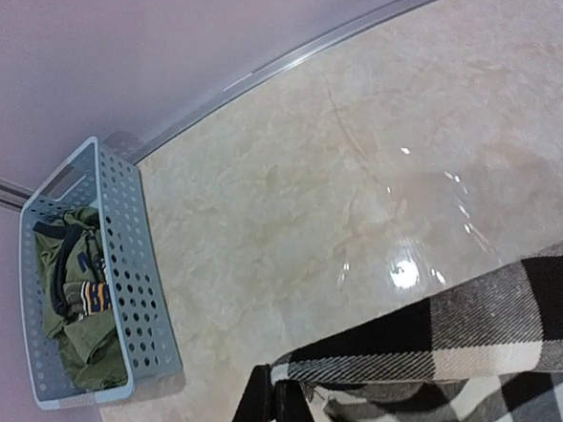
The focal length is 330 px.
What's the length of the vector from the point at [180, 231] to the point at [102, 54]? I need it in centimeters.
around 21.9 cm

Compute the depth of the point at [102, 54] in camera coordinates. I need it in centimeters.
around 28.9 cm

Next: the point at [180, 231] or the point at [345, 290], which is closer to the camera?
the point at [345, 290]

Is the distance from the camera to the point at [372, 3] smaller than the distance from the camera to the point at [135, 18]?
no

